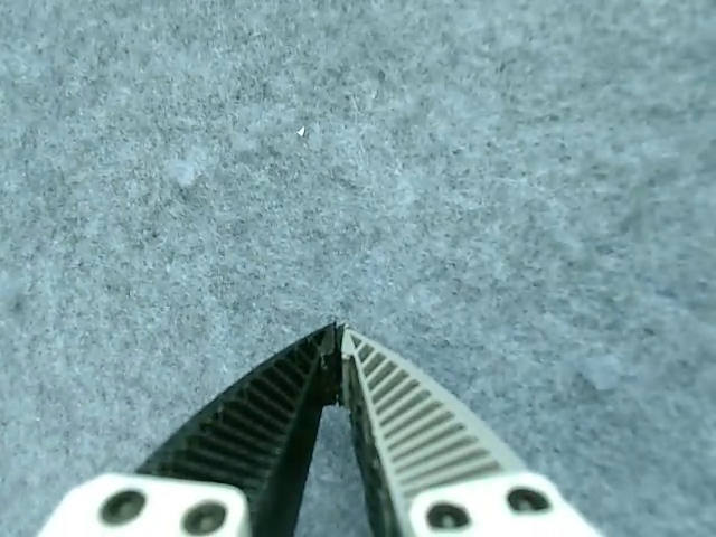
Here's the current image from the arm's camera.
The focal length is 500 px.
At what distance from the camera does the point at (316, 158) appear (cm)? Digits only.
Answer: 13.1
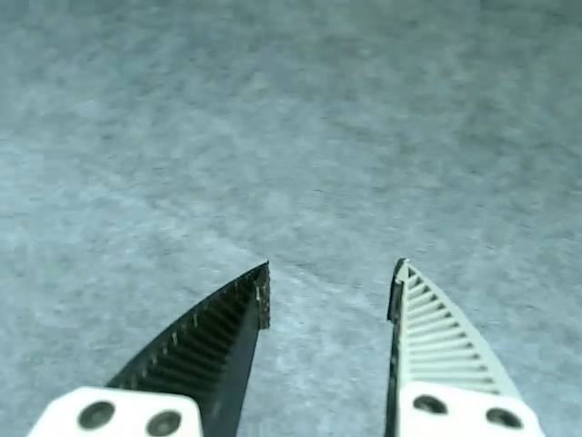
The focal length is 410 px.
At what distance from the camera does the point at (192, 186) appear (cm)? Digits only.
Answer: 21.3
